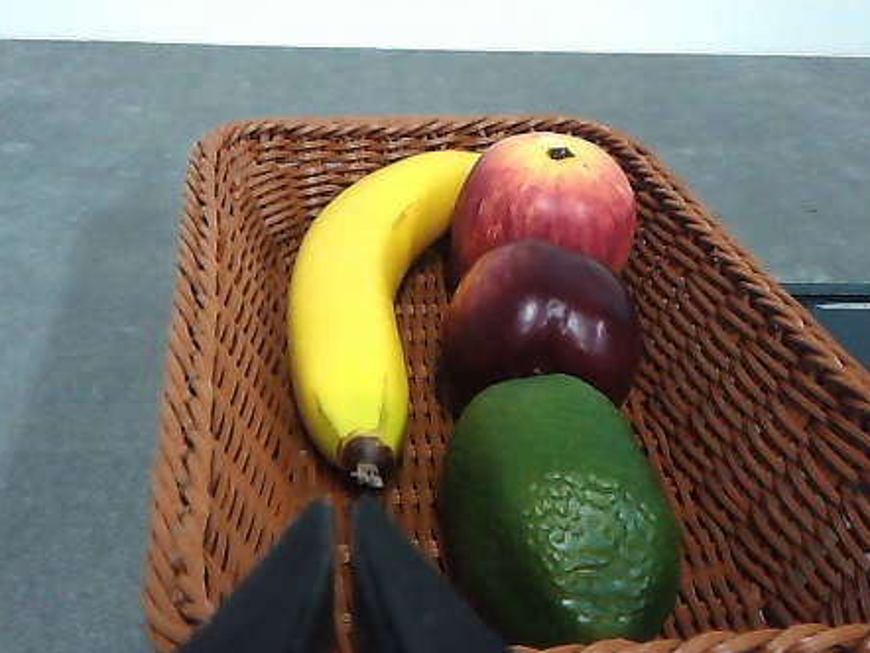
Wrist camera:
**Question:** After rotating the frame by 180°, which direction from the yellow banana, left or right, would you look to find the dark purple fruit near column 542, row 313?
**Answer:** left

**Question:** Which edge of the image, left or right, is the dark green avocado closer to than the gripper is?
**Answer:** right

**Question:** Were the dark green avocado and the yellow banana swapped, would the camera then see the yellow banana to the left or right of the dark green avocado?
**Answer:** right

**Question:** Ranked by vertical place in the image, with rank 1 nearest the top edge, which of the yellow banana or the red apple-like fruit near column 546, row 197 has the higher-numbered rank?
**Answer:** the yellow banana

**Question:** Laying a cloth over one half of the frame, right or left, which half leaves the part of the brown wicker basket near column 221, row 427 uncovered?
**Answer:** right

